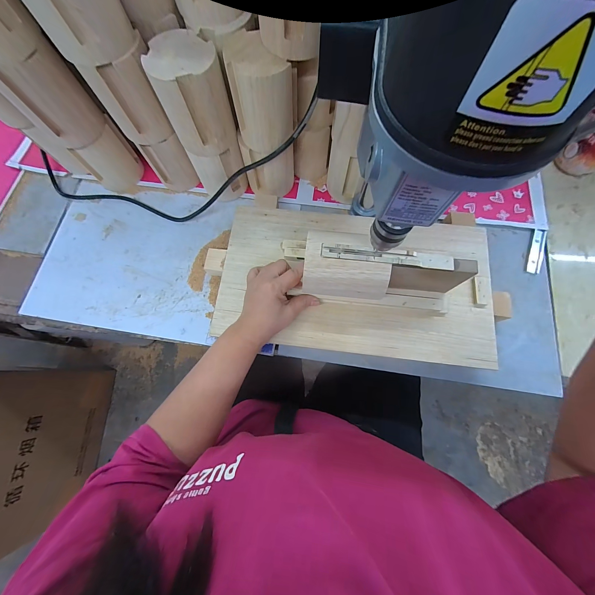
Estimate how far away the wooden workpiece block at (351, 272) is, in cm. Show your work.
Endpoints: (303, 265), (391, 265)
Actual size: about 10.3 cm
Size in pixels = 391 - 303 = 88 px
Focal length: about 260 px
Depth = focal length * actual size / size in pixels = 260 * 10.3 / 88 = 30.4 cm
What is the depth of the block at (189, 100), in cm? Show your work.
Endpoints: (166, 31), (218, 155)
Actual size: about 16.7 cm
Size in pixels = sqrt((218 - 166)^2 + (155 - 31)^2) = 134 px
Depth = focal length * actual size / size in pixels = 260 * 16.7 / 134 = 32.4 cm
